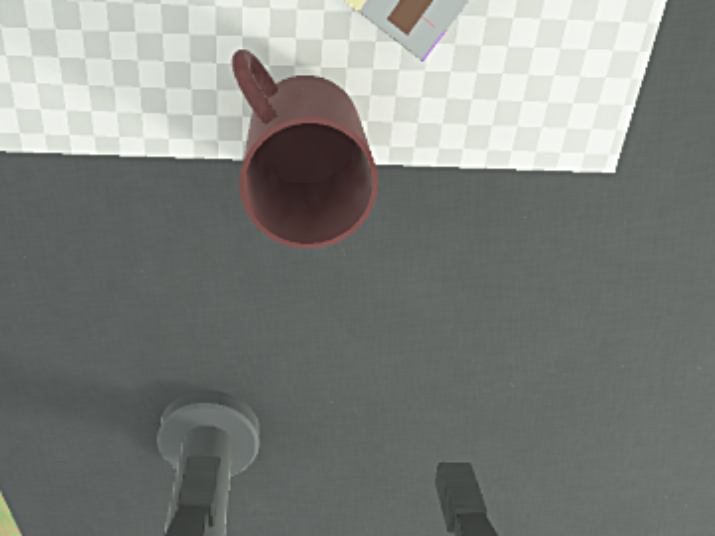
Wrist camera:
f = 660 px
With respect to the gripper tips, the lateral displacement of the mug seen at <302, 161> is 5 millimeters to the left.
The TCP reaches the spot at pixel <199, 20> after a tool-frame translation of 71 millimeters to the left, 74 millimeters up and 331 millimeters forward.
Distance from the claw tips to the spot at pixel <92, 374> is estimated at 441 millimeters.
Ignoring sideways offset, the mug seen at <302, 161> is ahead of the fingertips along the tool axis by 332 millimeters.
